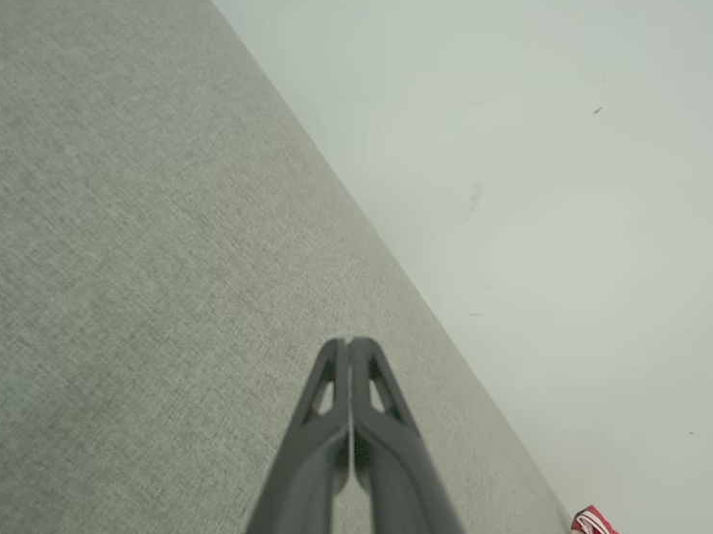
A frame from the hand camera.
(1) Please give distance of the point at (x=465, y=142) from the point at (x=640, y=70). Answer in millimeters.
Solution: 180
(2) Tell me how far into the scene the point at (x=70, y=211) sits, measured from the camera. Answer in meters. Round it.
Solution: 0.16
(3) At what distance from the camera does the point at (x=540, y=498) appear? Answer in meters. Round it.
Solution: 0.42
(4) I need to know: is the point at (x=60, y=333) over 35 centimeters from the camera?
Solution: No.
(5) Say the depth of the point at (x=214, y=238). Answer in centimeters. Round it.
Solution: 21
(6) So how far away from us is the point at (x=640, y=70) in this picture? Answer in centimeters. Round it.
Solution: 48
